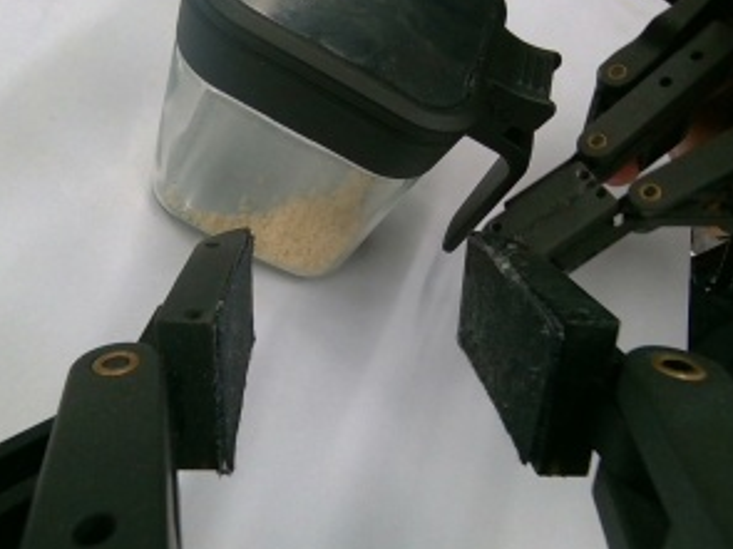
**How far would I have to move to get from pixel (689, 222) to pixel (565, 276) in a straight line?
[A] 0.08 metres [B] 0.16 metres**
[A] 0.08 metres

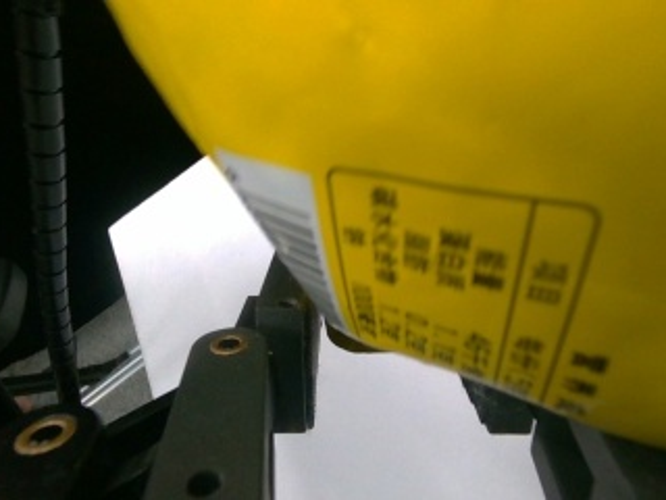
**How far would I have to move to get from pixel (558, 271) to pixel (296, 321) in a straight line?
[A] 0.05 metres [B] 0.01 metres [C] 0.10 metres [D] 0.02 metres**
[A] 0.05 metres

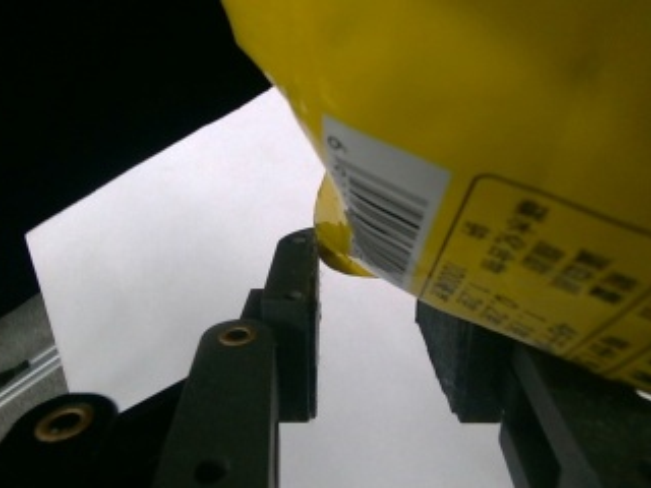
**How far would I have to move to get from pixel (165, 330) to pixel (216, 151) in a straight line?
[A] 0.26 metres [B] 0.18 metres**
[B] 0.18 metres

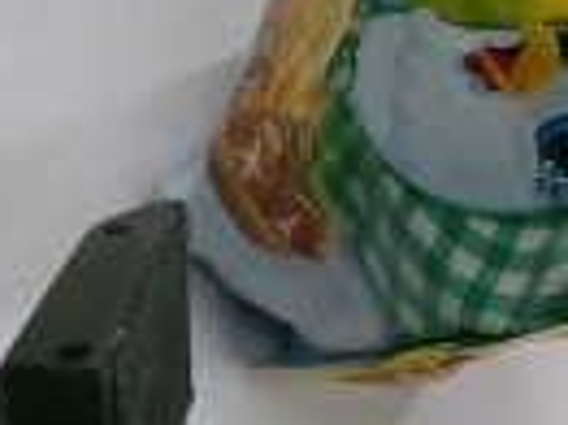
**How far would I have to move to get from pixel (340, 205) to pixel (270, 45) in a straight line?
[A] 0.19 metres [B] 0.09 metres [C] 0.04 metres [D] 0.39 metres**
[C] 0.04 metres

